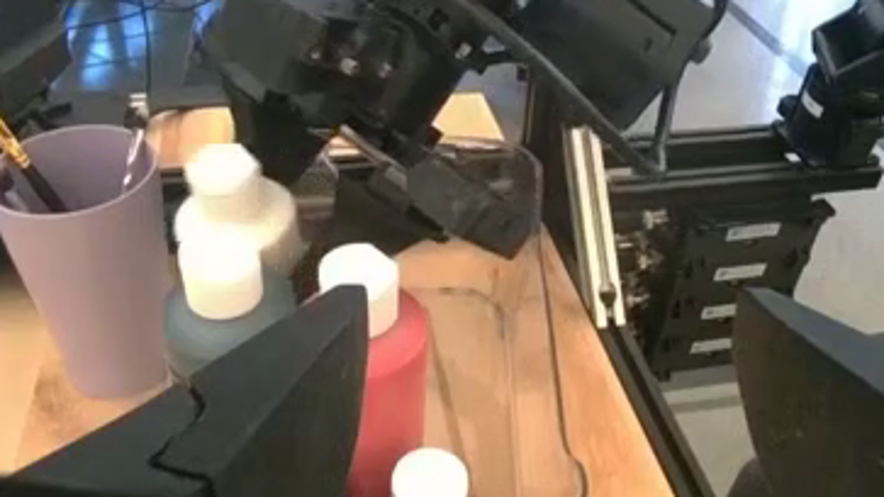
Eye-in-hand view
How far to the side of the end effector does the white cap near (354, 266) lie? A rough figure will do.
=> 5 centimeters to the left
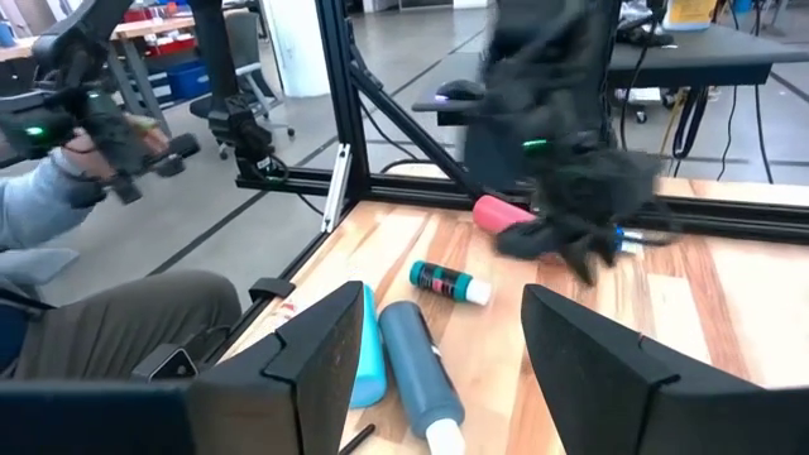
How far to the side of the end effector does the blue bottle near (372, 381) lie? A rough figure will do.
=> 4 centimeters to the left
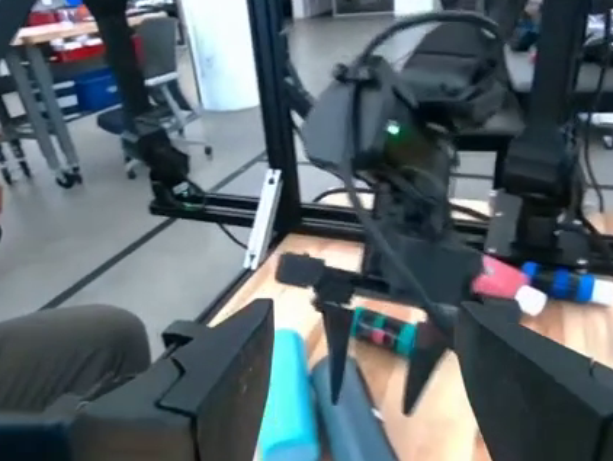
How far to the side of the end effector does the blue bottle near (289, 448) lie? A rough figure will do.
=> 4 centimeters to the left
